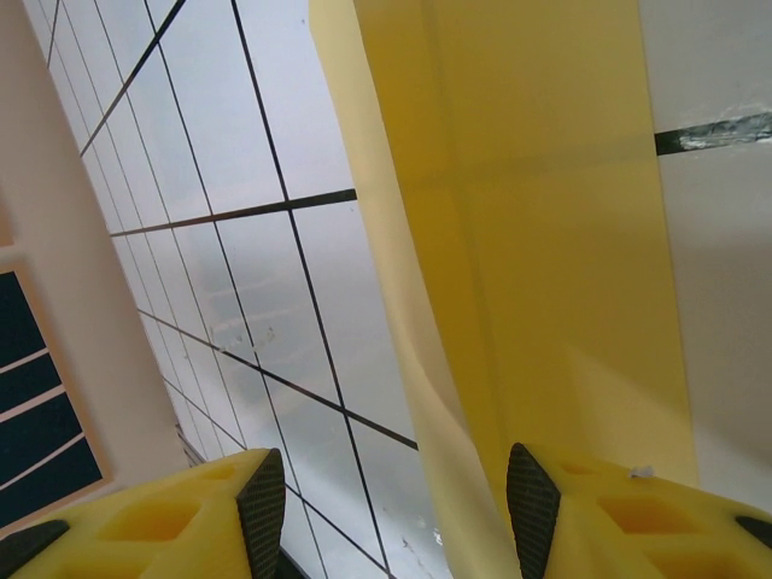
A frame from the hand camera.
Viewed through the wrist-mounted camera, the strip at (x=754, y=127) is displaced vertically from the gripper's boresight by 6.3 centimeters up.
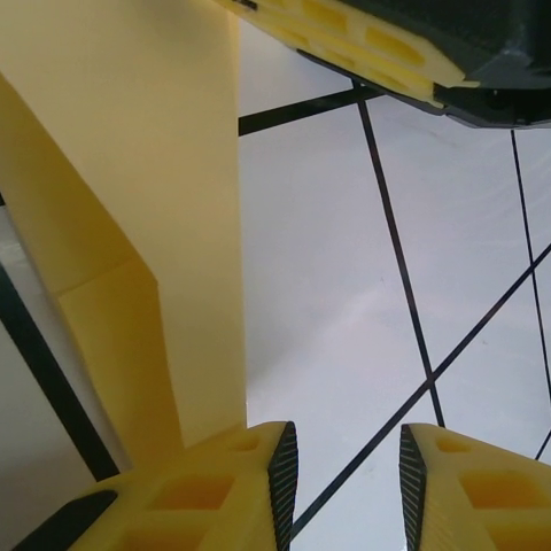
Viewed through the wrist-mounted camera, the pale yellow paper at (x=126, y=80) is displaced vertically from the gripper's boresight by 6.8 centimeters up.
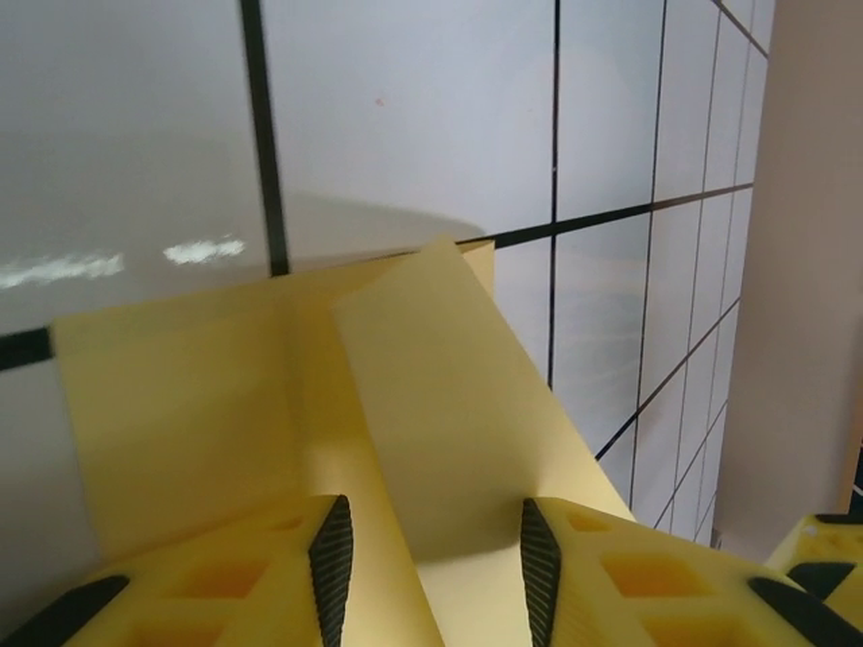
Viewed through the wrist-mounted camera, the pale yellow paper at (x=472, y=432) is displaced vertically from the gripper's boresight by 1.0 centimeters up.
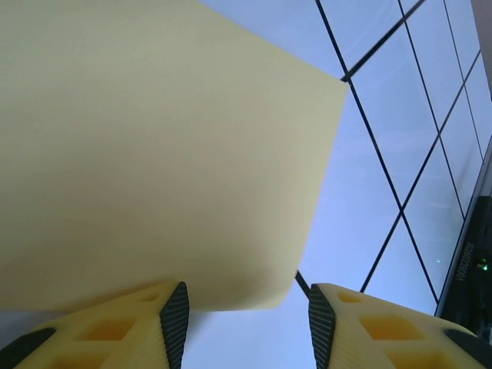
Viewed through the wrist-mounted camera, the paper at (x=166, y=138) is displaced vertically from the gripper's boresight by 4.2 centimeters up.
